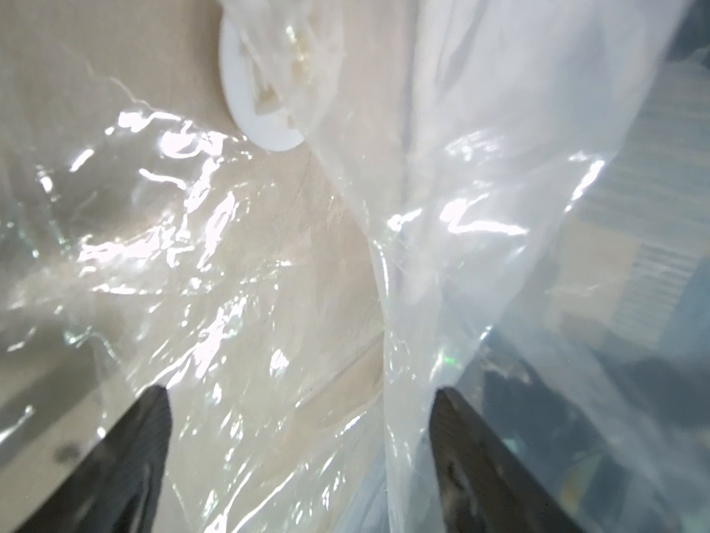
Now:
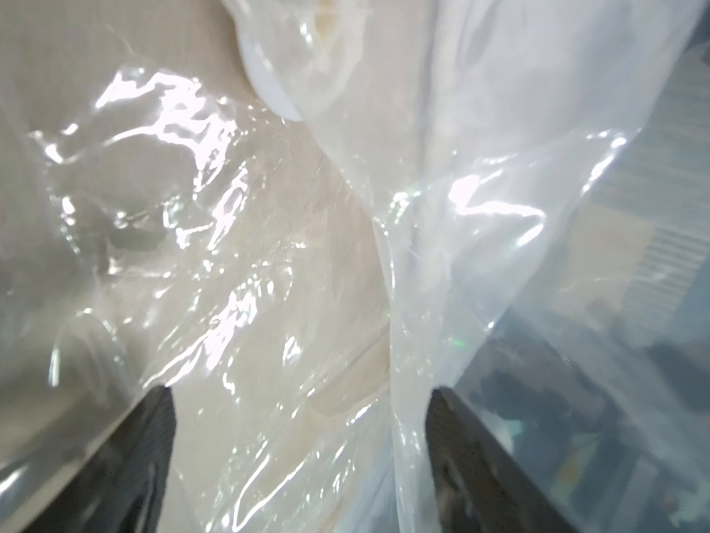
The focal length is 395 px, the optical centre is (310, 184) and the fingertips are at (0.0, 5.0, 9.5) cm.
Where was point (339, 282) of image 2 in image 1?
[323, 298]
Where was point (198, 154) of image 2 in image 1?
[186, 183]
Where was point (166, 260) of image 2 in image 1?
[157, 278]
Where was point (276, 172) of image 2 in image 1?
[259, 197]
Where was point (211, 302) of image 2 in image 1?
[199, 316]
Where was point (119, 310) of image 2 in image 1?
[113, 325]
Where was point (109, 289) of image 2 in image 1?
[103, 306]
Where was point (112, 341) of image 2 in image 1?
[108, 354]
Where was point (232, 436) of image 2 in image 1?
[222, 445]
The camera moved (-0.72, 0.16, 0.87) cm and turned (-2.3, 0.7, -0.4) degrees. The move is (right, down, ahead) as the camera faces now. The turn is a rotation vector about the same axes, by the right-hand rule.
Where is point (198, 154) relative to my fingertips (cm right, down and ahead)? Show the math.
In image 1: (186, 183)
Lens distortion: small, but non-square pixels can throw off triangulation
Depth: about 9.2 cm
Right of the camera = (x - centre x) * depth / focal length = (198 - 310) * 9.2 / 395 = -2.6 cm
Down from the camera = (y - centre y) * depth / focal length = (154 - 184) * 9.2 / 395 = -0.7 cm
From the fingertips = (right, down, depth) - fingertips = (-2.6, -0.7, 9.2) - (0.0, 5.0, 9.5) = (-2.6, -5.7, -0.3) cm
Would the fingertips close on that exact spot? no
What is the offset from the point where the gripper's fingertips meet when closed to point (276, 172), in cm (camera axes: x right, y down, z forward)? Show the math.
In image 1: (259, 197)
Lens distortion: small
With the camera's turn undone = (259, 197) rotated by (2.3, -0.7, 0.4) degrees = (254, 181)
Disparity in x = 254 - 276 = -22 px
Pixels from centre = 254 - 310 = -56 px
Depth = (focal length * move right - pixels from centre * move ahead) / disparity = (395 * (-0.72) - (-56) * 0.87) / (-22) = (-284.4 - (-48.72)) / (-22) = -235.68 / (-22) = 10.7 cm
Right of the camera = (x - centre x) * depth / focal length = (276 - 310) * 10.7 / 395 = -0.9 cm
Down from the camera = (y - centre y) * depth / focal length = (172 - 184) * 10.7 / 395 = -0.3 cm
From the fingertips = (right, down, depth) - fingertips = (-0.9, -0.3, 10.7) - (0.0, 5.0, 9.5) = (-0.9, -5.3, 1.2) cm
Would the fingertips close on that exact spot? no
